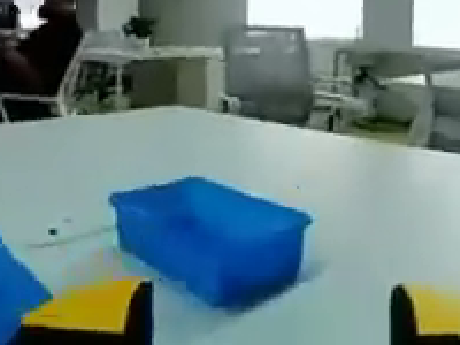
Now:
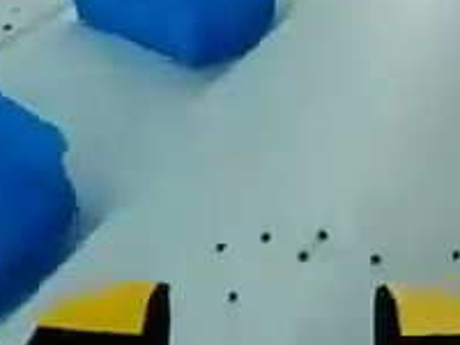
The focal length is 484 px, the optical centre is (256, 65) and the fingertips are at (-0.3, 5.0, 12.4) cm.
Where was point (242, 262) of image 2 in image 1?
out of view
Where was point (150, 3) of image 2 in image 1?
[184, 243]
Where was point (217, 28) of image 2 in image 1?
[241, 275]
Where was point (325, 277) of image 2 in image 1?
out of view
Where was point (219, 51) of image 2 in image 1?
[241, 296]
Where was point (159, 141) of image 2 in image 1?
out of view
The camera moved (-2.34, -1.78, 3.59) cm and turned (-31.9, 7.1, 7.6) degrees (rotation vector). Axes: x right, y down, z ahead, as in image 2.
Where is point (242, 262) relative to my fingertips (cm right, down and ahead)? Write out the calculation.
Match in image 1: out of view, so can't triangulate
Estimated depth: about 23.2 cm
Right of the camera: about -0.8 cm
Down from the camera: about 10.0 cm
From the fingertips = (right, down, depth) - fingertips = (-0.8, 10.0, 23.2) - (-0.3, 5.0, 12.4) = (-0.5, 5.0, 10.8) cm
Between the fingers? no
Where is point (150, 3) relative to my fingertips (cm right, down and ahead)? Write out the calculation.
Match in image 1: (184, 243)
Lens distortion: too large to triangulate
Estimated depth: about 35.2 cm
Right of the camera: about -7.9 cm
Down from the camera: about -4.7 cm
From the fingertips = (right, down, depth) - fingertips = (-7.9, -4.7, 35.2) - (-0.3, 5.0, 12.4) = (-7.6, -9.7, 22.8) cm
Between the fingers? no
